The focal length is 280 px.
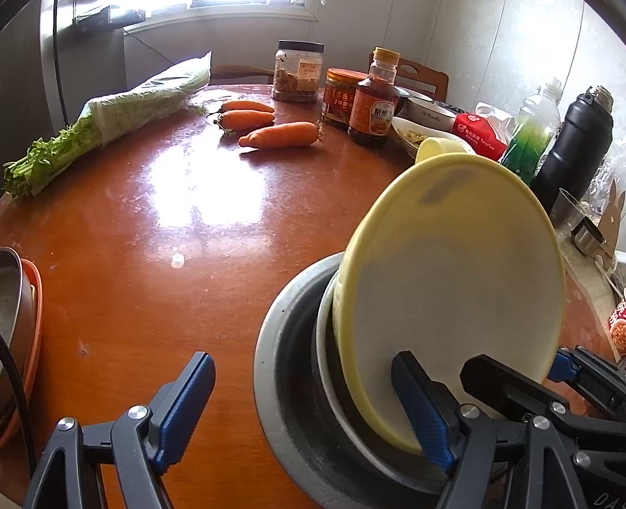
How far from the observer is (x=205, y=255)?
195 mm

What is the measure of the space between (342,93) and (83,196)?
39.1cm

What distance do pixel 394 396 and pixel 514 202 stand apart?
0.335 feet

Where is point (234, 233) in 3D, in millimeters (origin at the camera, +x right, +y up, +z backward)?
(-62, 17, -215)

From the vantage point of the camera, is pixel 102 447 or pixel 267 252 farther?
pixel 267 252

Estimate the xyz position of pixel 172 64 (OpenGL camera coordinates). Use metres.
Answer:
(-0.659, 0.944, -0.972)

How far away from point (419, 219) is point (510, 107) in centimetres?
112.4

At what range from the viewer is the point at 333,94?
1.302 feet

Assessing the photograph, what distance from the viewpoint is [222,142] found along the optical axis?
335 mm

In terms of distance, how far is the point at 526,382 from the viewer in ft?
0.257

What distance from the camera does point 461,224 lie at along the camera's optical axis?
11.1 centimetres

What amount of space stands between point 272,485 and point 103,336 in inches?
5.40

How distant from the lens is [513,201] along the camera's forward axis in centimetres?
10.1

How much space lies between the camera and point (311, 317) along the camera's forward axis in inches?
4.83

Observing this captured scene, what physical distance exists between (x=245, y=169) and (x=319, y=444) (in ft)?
0.895

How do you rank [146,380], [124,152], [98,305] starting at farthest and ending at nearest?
[124,152] > [98,305] > [146,380]

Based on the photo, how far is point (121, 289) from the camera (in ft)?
0.530

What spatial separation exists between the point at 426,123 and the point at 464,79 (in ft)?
2.847

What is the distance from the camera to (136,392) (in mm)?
117

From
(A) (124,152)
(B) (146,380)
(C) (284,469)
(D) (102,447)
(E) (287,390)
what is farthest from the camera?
(A) (124,152)

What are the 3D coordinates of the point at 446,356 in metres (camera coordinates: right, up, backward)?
(0.066, -0.048, -0.117)

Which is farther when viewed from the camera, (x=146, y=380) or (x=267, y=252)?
(x=267, y=252)
